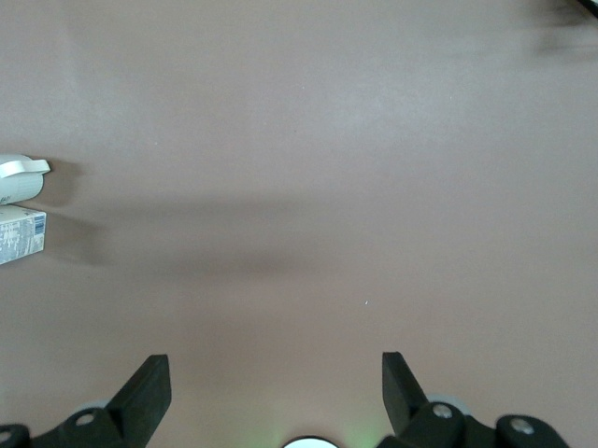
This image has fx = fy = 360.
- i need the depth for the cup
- 561 mm
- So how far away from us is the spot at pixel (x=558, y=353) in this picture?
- 627 mm
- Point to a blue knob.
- I can't find the blue knob in this picture.
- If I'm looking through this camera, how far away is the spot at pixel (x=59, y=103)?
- 589 mm
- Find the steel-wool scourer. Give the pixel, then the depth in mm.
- I don't see a steel-wool scourer.
